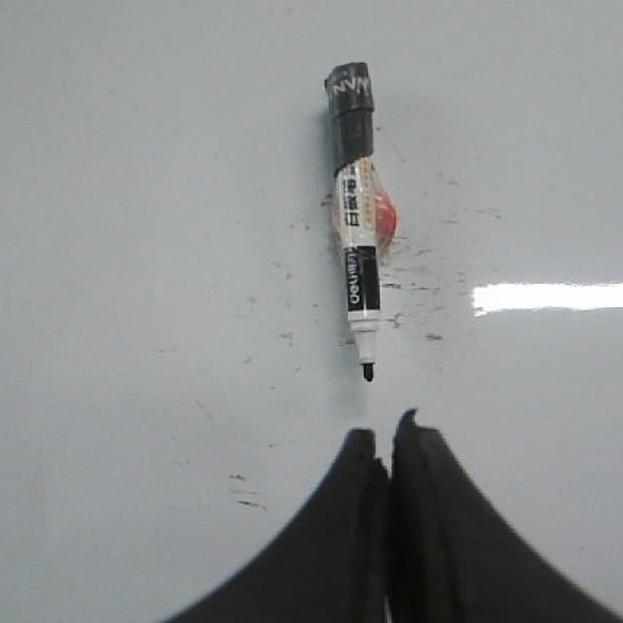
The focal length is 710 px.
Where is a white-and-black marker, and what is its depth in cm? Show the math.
Pixel: (348, 93)
Endpoints: (347, 65), (367, 380)
Apparent span = √((367 − 347)² + (380 − 65)²) = 316 px
Actual span ≈ 13.5 cm
Depth = focal length × actual span / apparent span = 710 × 13.5 / 316 = 30.3 cm
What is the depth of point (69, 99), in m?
0.340
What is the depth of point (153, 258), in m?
0.336
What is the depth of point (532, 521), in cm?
32.4
